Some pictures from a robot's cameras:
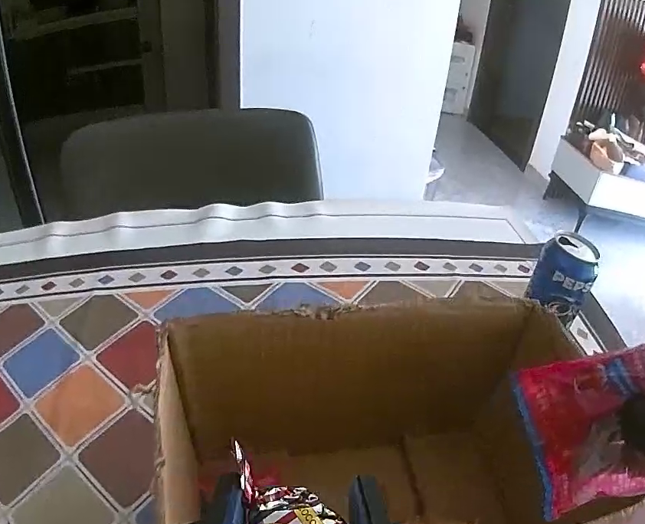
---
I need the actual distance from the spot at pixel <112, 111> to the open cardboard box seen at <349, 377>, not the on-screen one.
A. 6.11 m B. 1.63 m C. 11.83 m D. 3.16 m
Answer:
D
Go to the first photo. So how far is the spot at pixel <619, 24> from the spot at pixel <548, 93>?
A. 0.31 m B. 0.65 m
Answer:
B
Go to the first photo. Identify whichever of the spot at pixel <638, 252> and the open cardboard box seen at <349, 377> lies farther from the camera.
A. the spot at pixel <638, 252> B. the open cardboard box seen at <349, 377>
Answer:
A
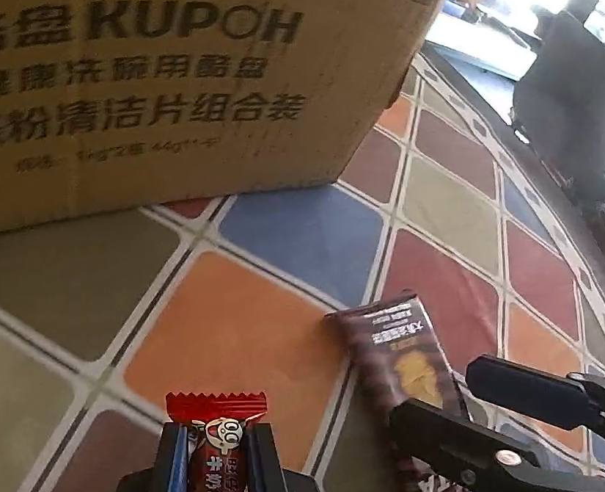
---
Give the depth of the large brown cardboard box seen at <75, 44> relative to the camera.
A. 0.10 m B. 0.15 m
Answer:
A
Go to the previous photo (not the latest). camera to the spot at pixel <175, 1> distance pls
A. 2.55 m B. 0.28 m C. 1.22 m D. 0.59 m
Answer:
C
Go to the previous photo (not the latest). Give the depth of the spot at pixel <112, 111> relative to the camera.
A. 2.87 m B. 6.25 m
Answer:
A
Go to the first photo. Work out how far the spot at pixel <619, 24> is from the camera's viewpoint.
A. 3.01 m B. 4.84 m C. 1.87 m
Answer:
C
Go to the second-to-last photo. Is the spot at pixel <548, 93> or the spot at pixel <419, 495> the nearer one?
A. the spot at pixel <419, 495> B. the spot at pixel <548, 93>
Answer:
A
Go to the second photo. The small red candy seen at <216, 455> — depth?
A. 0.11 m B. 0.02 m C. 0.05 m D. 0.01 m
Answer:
A
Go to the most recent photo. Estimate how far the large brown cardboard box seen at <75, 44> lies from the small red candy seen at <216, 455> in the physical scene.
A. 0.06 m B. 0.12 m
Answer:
B
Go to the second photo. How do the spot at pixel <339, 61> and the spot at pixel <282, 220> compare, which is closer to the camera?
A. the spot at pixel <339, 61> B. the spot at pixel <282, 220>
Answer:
A
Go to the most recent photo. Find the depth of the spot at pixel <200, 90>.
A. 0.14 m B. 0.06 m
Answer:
A
